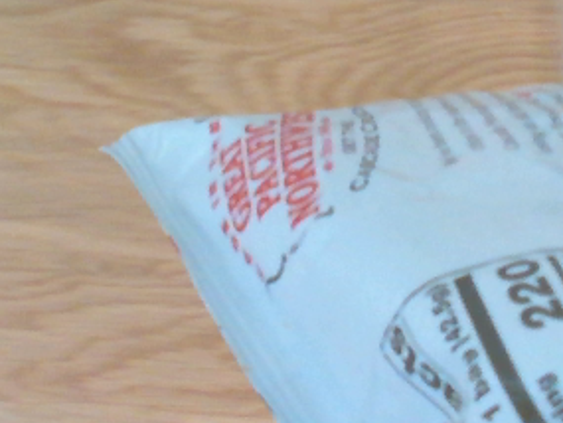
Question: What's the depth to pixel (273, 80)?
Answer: I'd say 42.3 centimetres.

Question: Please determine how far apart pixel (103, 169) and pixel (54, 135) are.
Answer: Approximately 2.1 centimetres.

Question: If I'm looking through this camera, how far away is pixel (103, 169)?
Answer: I'd say 41.2 centimetres.

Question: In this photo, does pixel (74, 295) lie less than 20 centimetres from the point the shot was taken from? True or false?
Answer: false

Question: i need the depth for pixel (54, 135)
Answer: 41.3 centimetres from the camera.

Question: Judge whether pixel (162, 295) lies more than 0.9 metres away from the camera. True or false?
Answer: false

